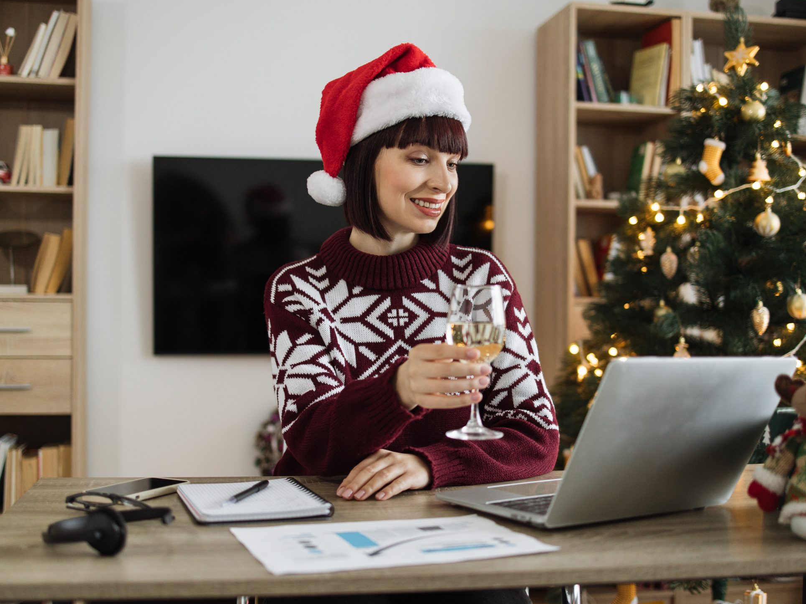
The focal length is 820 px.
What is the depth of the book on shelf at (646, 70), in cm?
300.4
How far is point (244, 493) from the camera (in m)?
1.019
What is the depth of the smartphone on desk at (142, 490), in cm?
105.8
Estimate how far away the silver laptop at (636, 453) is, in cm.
86.9
